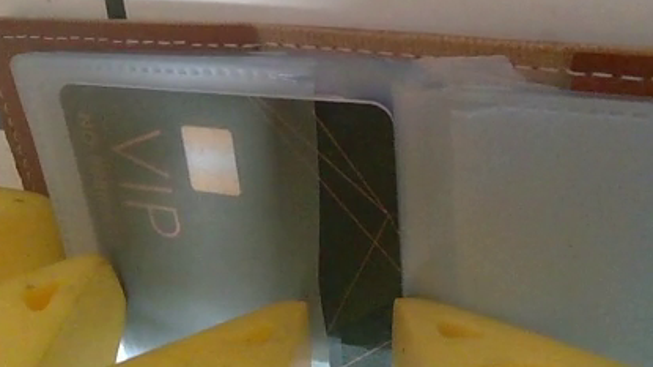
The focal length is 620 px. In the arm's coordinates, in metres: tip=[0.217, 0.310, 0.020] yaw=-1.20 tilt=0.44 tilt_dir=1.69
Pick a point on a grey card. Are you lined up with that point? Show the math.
Grey card: at (192, 191)
Going straight down, the gripper lands at: (355, 331)
Gap right in the image ≈ -0.026 m
Gap up in the image ≈ 0.020 m
Image right, in the arm's axes = (cos(yaw), sin(yaw)) = (cos(-1.20), sin(-1.20)) = (0.362, -0.932)
Image up, in the arm's axes = (-sin(yaw), cos(yaw)) = (0.932, 0.362)
Move = gap right * image right + gap up * image up = -0.026 * (0.362, -0.932) + 0.020 * (0.932, 0.362) = (0.009, 0.031) m
Target = tip + move = (0.217, 0.310) + (0.009, 0.031) = (0.226, 0.341) m
Distance to move = sqrt(0.009^2 + 0.031^2) = 0.032 m
Lined up (within 0.02 m)? 0.032 >= 0.02, so no
